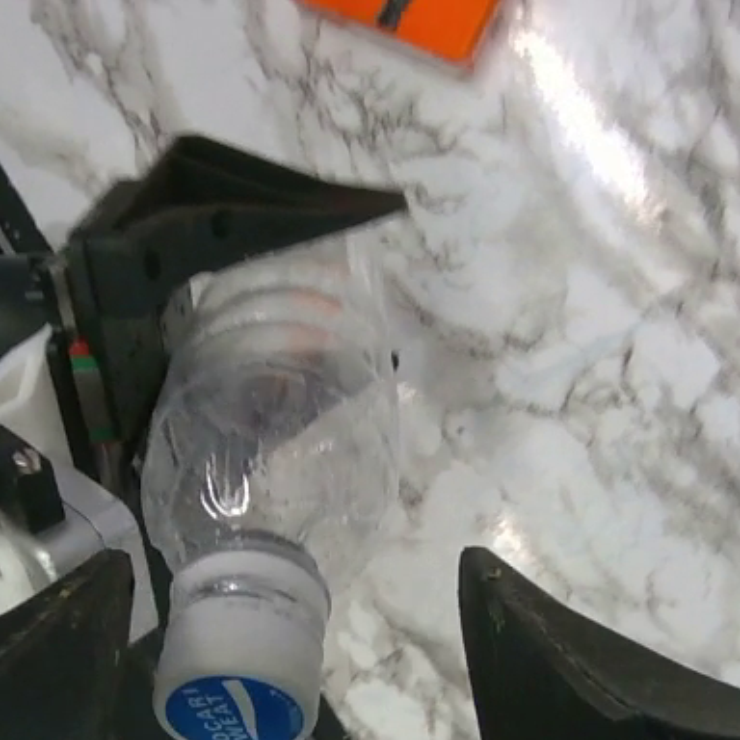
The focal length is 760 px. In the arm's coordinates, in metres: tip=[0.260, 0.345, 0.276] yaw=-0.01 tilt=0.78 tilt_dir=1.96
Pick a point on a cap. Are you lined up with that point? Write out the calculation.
Cap: pixel (239, 669)
Where the gripper would land, going straight down: (294, 562)
Error right in the image ≈ 0.001 m
Error up in the image ≈ -0.011 m
Image right, in the arm's axes = (cos(yaw), sin(yaw)) = (cos(-0.01), sin(-0.01)) = (1.000, -0.010)
Image up, in the arm's axes = (-sin(yaw), cos(yaw)) = (0.010, 1.000)
Move = error right * image right + error up * image up = 0.001 * (1.000, -0.010) + (-0.011) * (0.010, 1.000) = (0.001, -0.011) m
New position = tip + move = (0.260, 0.345) + (0.001, -0.011) = (0.261, 0.334) m
Length of the move = sqrt(0.001^2 + (-0.011)^2) = 0.011 m
Lined up (within 0.02 m)? 0.011 < 0.02, so yes
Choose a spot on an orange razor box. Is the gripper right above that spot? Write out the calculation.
Orange razor box: pixel (446, 26)
Where the gripper would land, going straight down: (294, 562)
Error right in the image ≈ -0.020 m (measured in the arm's xy plane; from this camera angle, the point appears right of the landing spot)
Error up in the image ≈ 0.181 m
Image right, in the arm's axes = (cos(yaw), sin(yaw)) = (cos(-0.01), sin(-0.01)) = (1.000, -0.010)
Image up, in the arm's axes = (-sin(yaw), cos(yaw)) = (0.010, 1.000)
Move = error right * image right + error up * image up = -0.020 * (1.000, -0.010) + 0.181 * (0.010, 1.000) = (-0.018, 0.181) m
New position = tip + move = (0.260, 0.345) + (-0.018, 0.181) = (0.242, 0.526) m
Length of the move = sqrt((-0.018)^2 + 0.181^2) = 0.182 m
Lined up (within 0.02 m)? 0.182 >= 0.02, so no
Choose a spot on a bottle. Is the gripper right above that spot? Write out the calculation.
Bottle: pixel (270, 459)
Where the gripper would land, going straight down: (294, 562)
Error right in the image ≈ -0.011 m
Error up in the image ≈ 0.018 m
Image right, in the arm's axes = (cos(yaw), sin(yaw)) = (cos(-0.01), sin(-0.01)) = (1.000, -0.010)
Image up, in the arm's axes = (-sin(yaw), cos(yaw)) = (0.010, 1.000)
Move = error right * image right + error up * image up = -0.011 * (1.000, -0.010) + 0.018 * (0.010, 1.000) = (-0.011, 0.018) m
New position = tip + move = (0.260, 0.345) + (-0.011, 0.018) = (0.249, 0.363) m
Length of the move = sqrt((-0.011)^2 + 0.018^2) = 0.021 m
Lined up (within 0.02 m)? 0.021 >= 0.02, so no
